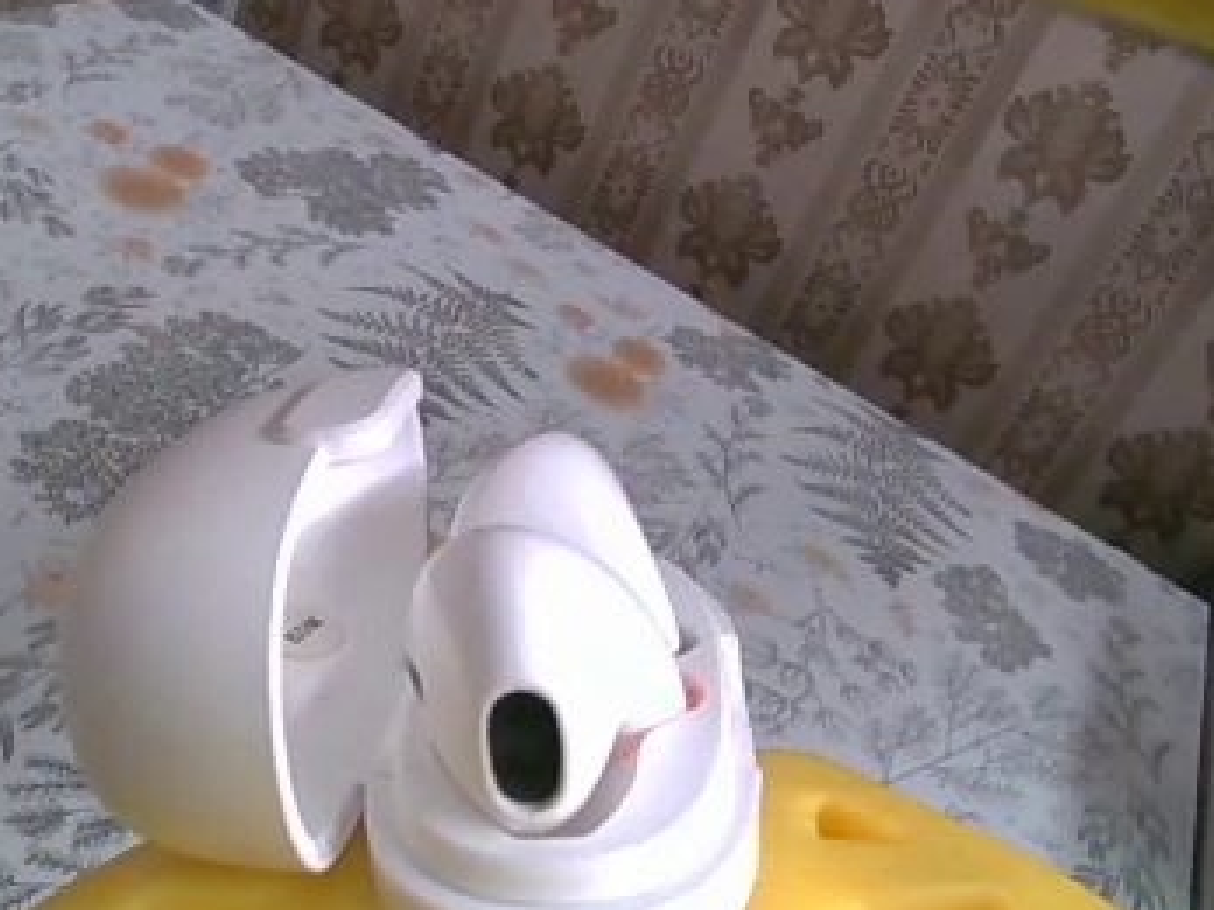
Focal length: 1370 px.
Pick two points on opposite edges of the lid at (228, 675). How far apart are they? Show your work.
Actual span ≈ 2.6 cm
Edges: (196, 854), (279, 392)
Span in the image = sqrt((279 - 196)^2 + (854 - 392)^2) = 469 px
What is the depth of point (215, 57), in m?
0.806
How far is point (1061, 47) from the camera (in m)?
0.704
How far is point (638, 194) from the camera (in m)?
0.840
